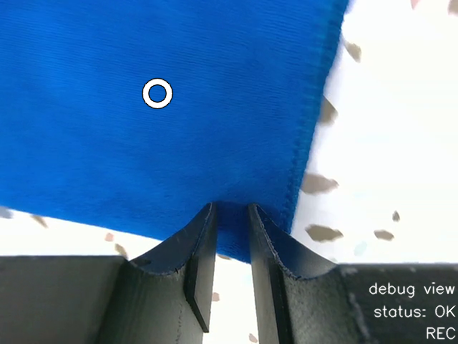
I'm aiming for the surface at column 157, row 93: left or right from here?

left

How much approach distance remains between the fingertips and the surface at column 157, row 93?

~3.8 centimetres

